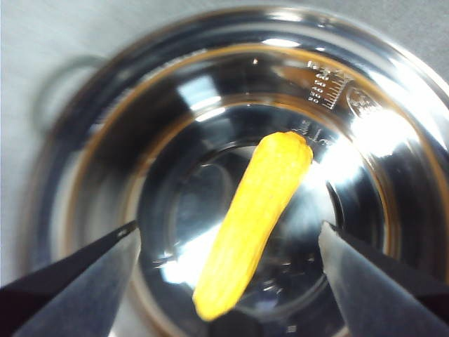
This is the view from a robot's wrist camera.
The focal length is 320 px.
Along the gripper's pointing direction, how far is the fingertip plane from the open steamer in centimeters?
5.9 cm

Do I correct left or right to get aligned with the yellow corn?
right

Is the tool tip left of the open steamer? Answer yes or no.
no

